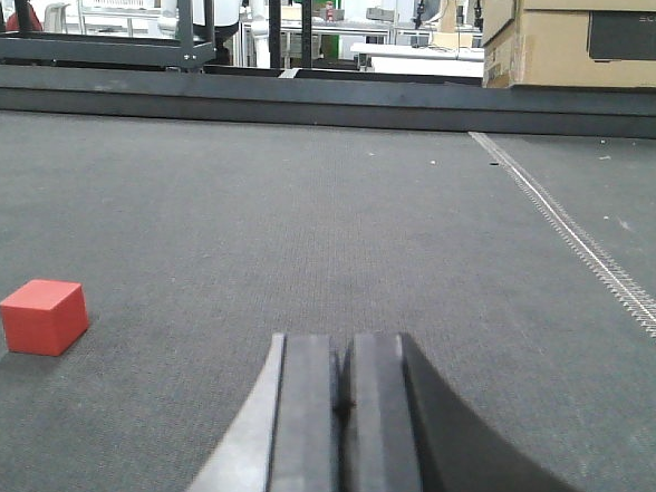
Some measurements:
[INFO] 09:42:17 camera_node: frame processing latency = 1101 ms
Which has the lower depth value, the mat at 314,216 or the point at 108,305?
The point at 108,305.

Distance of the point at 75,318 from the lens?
370 mm.

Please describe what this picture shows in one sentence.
A robot's gripper is positioned over a dark grey surface with a small red block on the left, and equipment and a cardboard box are visible in the background.

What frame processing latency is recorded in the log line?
The recorded frame processing latency is 1101 ms.

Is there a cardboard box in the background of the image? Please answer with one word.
Yes

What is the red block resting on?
On the dark grey surface.

